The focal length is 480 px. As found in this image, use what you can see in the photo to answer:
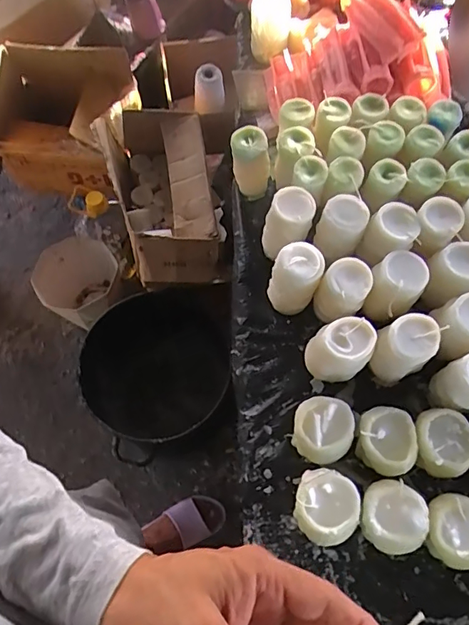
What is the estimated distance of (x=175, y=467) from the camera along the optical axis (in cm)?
118.3

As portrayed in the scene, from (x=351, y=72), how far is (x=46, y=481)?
750 millimetres

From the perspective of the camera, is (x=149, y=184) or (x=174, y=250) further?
(x=149, y=184)

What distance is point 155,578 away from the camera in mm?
240

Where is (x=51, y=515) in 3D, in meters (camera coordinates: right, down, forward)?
(-0.105, 0.116, 0.273)

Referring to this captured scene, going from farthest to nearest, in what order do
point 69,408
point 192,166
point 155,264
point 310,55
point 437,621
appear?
point 69,408, point 192,166, point 155,264, point 310,55, point 437,621

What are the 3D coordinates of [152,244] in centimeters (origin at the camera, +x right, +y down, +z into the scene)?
(-17.3, -14.5, 101.3)

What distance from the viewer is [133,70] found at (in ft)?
4.638

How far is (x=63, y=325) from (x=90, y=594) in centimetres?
118.1

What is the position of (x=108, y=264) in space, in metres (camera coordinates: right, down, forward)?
(-0.347, -0.133, 1.316)

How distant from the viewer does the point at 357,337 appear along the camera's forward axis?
1.863 feet

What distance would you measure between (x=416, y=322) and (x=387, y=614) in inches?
13.37

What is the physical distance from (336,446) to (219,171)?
61.5 centimetres

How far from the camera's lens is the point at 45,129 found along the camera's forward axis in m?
1.190

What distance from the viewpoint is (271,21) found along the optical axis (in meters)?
0.881

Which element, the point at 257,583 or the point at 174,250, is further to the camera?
the point at 174,250

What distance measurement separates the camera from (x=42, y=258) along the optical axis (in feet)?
4.285

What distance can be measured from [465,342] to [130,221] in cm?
78.4

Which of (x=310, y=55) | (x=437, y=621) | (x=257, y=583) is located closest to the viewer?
(x=257, y=583)

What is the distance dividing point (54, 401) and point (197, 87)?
3.300 feet

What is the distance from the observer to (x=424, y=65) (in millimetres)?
763

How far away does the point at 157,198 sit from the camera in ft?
3.939

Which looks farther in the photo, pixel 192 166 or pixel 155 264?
pixel 192 166
